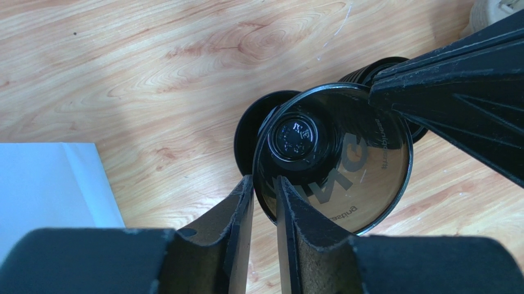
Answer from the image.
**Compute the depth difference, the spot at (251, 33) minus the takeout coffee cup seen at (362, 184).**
~16.5 cm

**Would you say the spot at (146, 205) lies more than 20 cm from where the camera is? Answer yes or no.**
Yes

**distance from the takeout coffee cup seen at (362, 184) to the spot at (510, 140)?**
~7.6 cm

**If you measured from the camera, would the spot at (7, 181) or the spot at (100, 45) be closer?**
The spot at (7, 181)

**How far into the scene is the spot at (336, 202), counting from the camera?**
~17.3 cm

